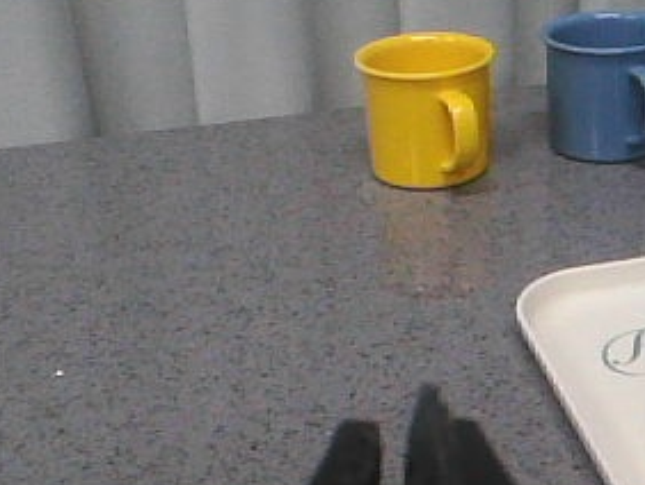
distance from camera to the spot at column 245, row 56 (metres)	0.732
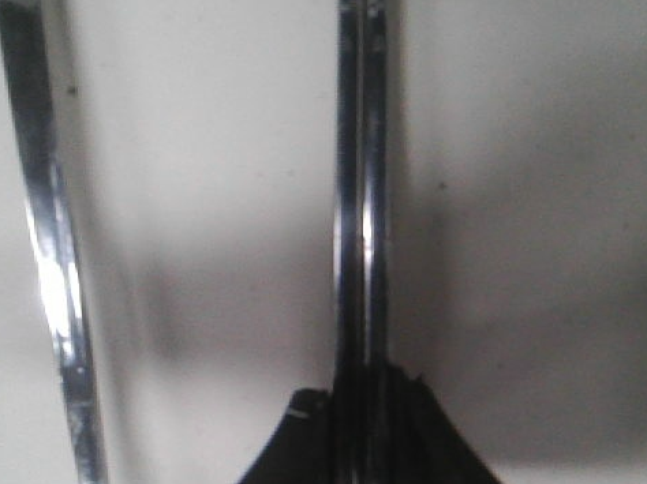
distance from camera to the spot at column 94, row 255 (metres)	0.125
